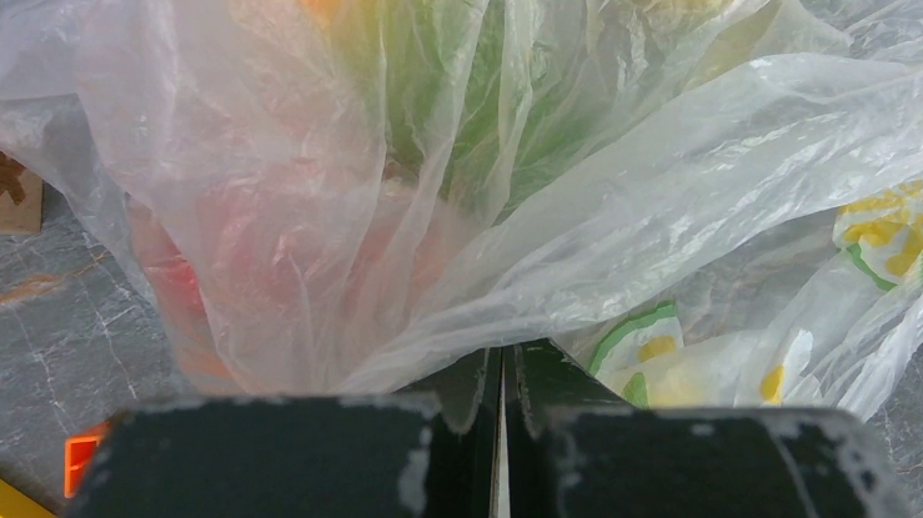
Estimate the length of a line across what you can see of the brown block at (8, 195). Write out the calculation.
True size ≈ 2.1 cm
Edge pixels: (8, 156), (8, 234)
Size in the image = 234 − 156 = 78 px
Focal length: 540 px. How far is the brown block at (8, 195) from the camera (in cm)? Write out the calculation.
Distance from the camera = focal length × true size / size in the image = 540 × 2.1 / 78 = 14.5 cm
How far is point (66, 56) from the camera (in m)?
0.149
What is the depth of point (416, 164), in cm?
15.9
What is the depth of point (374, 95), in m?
0.152
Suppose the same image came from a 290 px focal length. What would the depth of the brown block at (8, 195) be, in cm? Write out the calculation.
Distance from the camera = focal length × true size / size in the image = 290 × 2.1 / 78 = 7.8 cm
